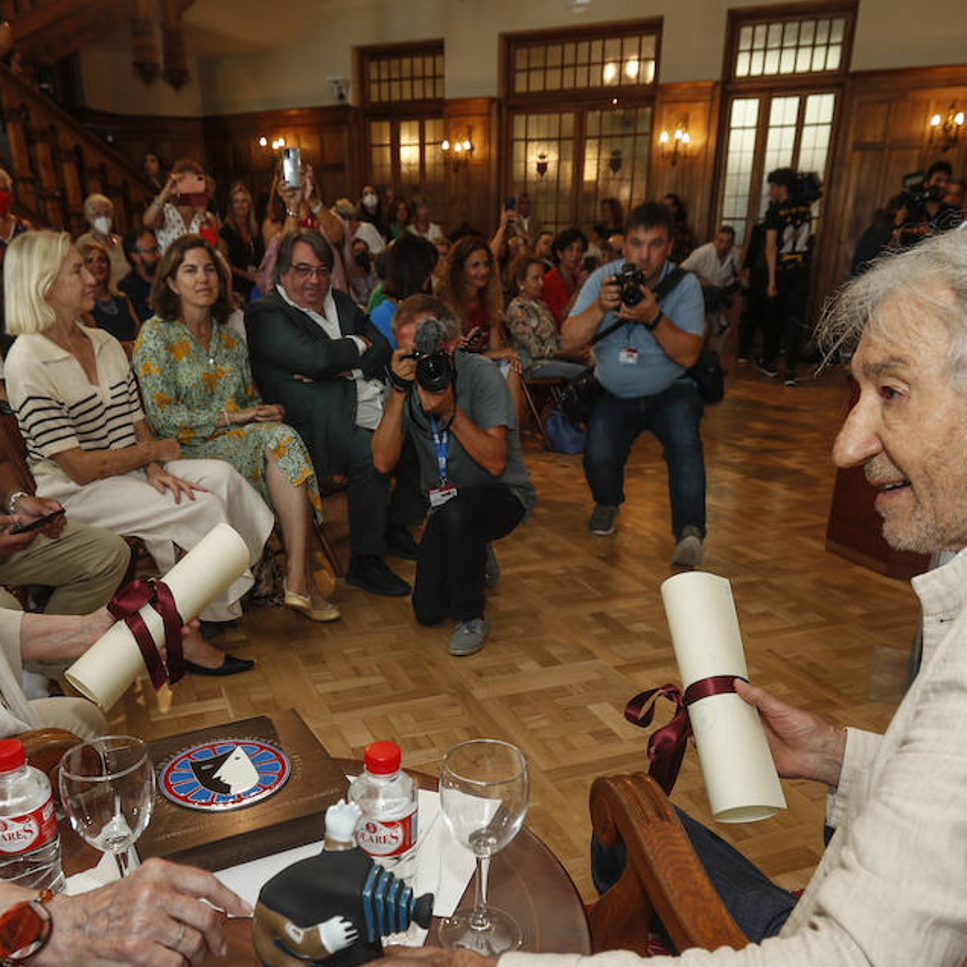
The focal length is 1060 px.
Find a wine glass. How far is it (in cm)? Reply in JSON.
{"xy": [485, 832], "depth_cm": 97.7}
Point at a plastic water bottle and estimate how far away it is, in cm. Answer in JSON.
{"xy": [19, 818], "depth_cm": 99.6}
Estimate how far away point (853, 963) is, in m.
0.703
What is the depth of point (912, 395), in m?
0.904
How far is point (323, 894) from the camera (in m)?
0.780
